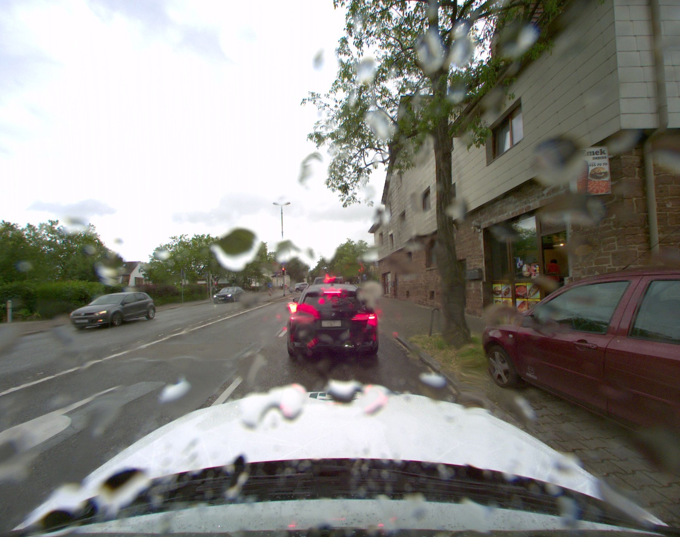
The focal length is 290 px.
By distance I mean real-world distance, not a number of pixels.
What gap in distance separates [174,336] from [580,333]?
904 centimetres

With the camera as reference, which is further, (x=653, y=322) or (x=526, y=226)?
(x=526, y=226)

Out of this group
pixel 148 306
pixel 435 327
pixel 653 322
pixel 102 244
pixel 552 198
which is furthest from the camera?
pixel 102 244

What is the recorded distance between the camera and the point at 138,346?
7096mm

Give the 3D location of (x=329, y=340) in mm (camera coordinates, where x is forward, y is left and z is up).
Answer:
(5287, 210, -1322)

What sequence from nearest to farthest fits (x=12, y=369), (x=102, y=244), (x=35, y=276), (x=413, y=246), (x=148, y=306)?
(x=12, y=369) → (x=148, y=306) → (x=413, y=246) → (x=35, y=276) → (x=102, y=244)

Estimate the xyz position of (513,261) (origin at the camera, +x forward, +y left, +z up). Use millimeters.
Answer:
(8833, -5127, 201)

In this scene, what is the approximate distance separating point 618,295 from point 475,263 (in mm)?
8462

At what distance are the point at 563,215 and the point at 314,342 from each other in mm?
6257

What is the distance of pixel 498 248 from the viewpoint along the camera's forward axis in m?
9.77

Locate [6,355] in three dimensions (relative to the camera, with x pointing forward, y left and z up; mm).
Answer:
(6643, 8077, -2072)

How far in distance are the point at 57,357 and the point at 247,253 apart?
195 ft

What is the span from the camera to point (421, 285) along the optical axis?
1569 centimetres

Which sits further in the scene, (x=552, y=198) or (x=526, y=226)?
(x=526, y=226)

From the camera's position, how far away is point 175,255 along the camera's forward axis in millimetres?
49811

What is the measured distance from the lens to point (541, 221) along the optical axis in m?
7.75

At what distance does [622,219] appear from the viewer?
5562 mm

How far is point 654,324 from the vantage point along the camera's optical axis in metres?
2.40

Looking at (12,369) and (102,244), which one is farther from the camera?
(102,244)

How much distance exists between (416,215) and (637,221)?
1071 cm

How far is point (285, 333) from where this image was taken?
5306 mm

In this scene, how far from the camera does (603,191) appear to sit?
5656 millimetres

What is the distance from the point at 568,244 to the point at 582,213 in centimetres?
69
